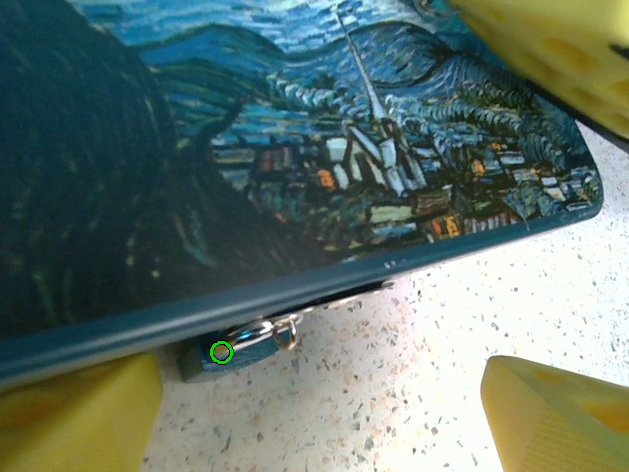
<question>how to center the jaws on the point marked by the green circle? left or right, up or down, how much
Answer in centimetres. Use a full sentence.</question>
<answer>The alignment correction needed for the point marked by the green circle in the gripper's frame is 2.3 cm left and 0.7 cm up.</answer>
